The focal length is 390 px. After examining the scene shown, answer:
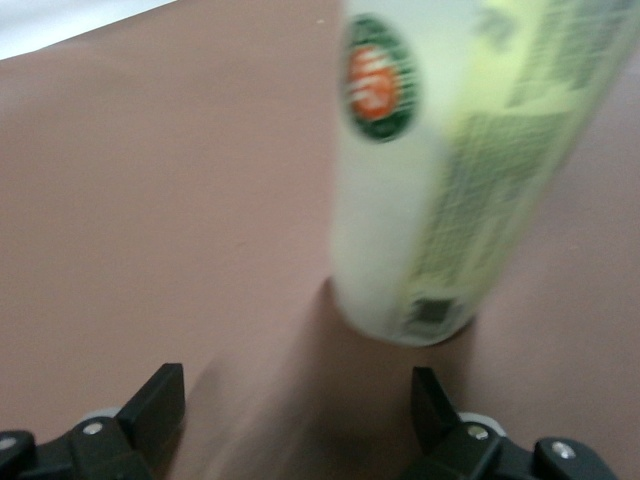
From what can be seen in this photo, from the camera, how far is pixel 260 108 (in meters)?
0.306

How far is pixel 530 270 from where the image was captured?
0.665 feet

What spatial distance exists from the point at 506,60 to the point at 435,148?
0.024 meters

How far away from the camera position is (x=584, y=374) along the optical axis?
165 millimetres

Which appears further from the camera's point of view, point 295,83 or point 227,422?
point 295,83

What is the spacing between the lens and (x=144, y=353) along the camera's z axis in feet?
0.546

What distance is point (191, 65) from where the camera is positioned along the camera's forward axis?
13.89 inches

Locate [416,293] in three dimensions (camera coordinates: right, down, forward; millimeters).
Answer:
(33, 18, 138)

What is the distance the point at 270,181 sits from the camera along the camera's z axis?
0.245 meters

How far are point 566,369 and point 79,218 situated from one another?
0.852 feet

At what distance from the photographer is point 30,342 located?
0.168 meters

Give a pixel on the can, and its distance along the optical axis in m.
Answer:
[430, 200], 0.106 m

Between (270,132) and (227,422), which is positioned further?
(270,132)

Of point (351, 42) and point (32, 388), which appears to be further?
point (32, 388)

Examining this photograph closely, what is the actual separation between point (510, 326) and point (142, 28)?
1.478 ft

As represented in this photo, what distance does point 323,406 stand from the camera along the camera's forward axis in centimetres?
15.4

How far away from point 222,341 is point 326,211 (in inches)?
3.80

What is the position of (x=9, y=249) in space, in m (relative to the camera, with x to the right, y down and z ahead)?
(-0.166, 0.003, 0.203)
